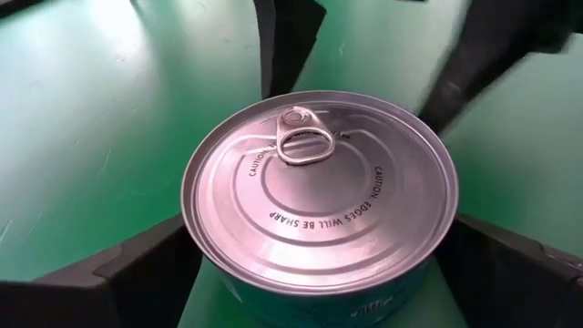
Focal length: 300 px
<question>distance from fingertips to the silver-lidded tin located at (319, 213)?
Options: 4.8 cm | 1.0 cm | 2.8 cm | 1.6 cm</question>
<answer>2.8 cm</answer>
